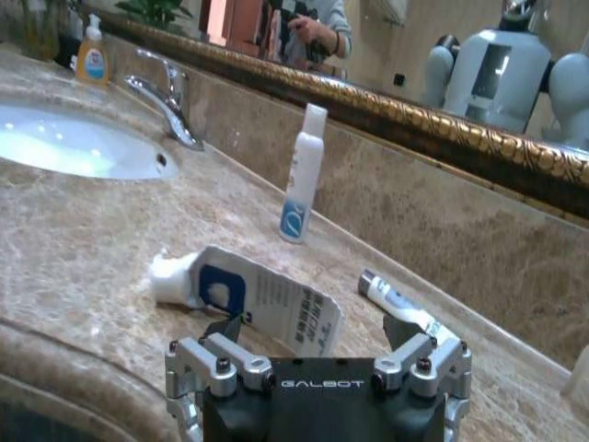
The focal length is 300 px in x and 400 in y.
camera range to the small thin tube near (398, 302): 32.7 cm
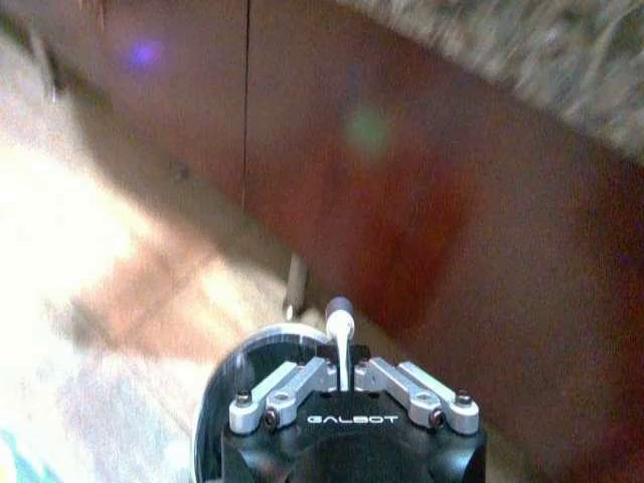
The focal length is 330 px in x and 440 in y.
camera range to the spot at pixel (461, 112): 38.7 cm
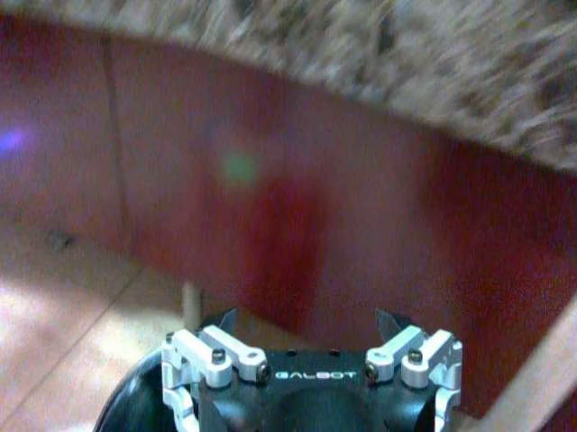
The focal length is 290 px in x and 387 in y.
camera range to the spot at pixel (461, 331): 44.7 cm
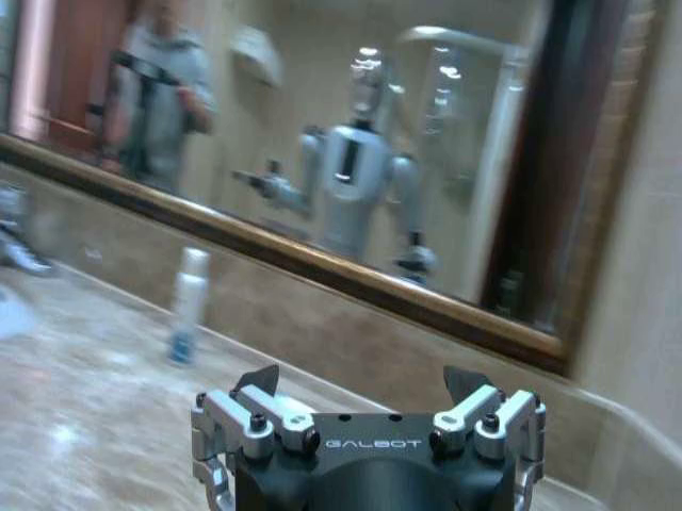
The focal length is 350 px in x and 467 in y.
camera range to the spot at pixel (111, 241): 74.4 cm
